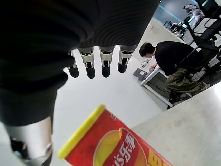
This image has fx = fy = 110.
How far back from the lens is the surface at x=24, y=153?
Estimated at 0.064 metres.
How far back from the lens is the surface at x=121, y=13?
Estimated at 0.060 metres.
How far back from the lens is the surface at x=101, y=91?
Estimated at 0.952 metres.
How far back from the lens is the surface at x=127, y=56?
Estimated at 0.133 metres.
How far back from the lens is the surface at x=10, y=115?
Estimated at 0.055 metres.
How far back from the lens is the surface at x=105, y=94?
Estimated at 0.954 metres.
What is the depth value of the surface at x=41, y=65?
It's about 0.047 metres away.
